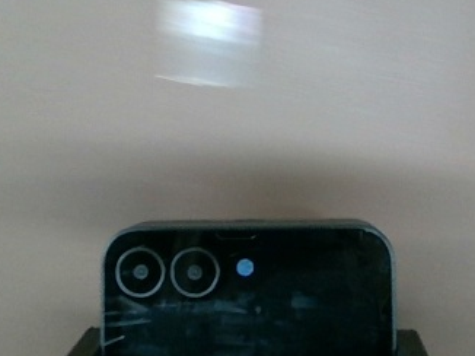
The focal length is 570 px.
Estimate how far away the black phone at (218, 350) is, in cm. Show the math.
Actual size ≈ 6.9 cm
Opposite edges: (102, 350), (395, 350)
Size in pixels = 395 - 102 = 293 px
Depth = focal length * actual size / size in pixels = 570 * 6.9 / 293 = 13.4 cm
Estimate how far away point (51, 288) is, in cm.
21.2
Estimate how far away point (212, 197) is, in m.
0.21
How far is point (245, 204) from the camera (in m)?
0.21
